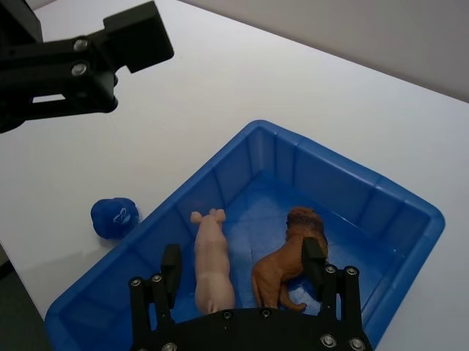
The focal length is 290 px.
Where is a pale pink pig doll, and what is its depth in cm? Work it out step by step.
Position in the image: (214, 290)
Edges: (195, 263), (228, 259)
Span in the image = sqrt((228 - 195)^2 + (263 - 259)^2) = 33 px
True span ≈ 2.7 cm
Depth = focal length * true span / span in the image = 290 * 2.7 / 33 = 23.7 cm
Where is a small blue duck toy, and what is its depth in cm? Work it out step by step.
Position in the image: (114, 216)
Edges: (91, 218), (138, 218)
Span in the image = 138 - 91 = 47 px
True span ≈ 4.6 cm
Depth = focal length * true span / span in the image = 290 * 4.6 / 47 = 28.4 cm
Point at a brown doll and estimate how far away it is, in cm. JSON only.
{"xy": [281, 266], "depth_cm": 24.1}
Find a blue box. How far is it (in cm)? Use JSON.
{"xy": [383, 230], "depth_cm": 25.7}
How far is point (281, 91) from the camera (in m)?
0.42
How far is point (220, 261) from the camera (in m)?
0.23
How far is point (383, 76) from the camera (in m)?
0.41
